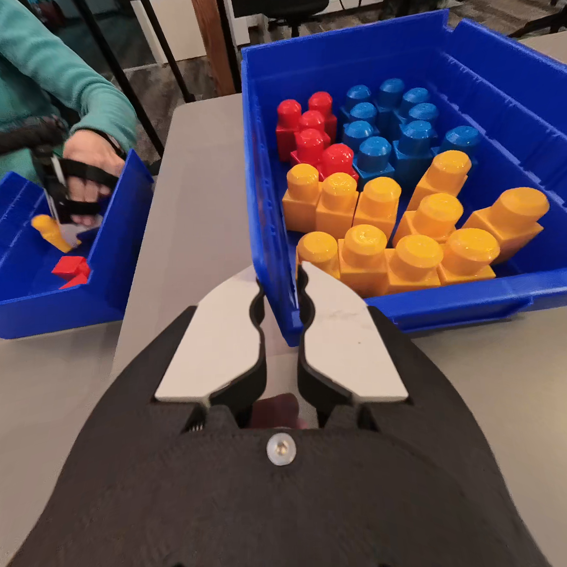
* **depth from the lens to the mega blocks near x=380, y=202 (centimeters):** 17.3
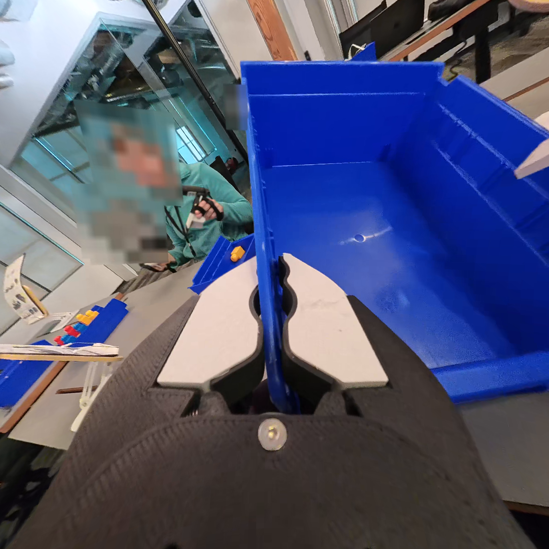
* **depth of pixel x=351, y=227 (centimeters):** 24.3
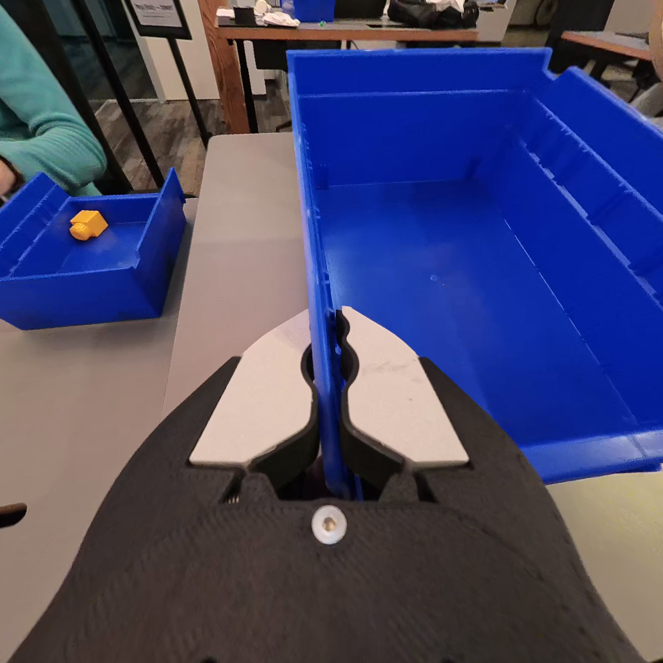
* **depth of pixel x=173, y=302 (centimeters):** 43.8
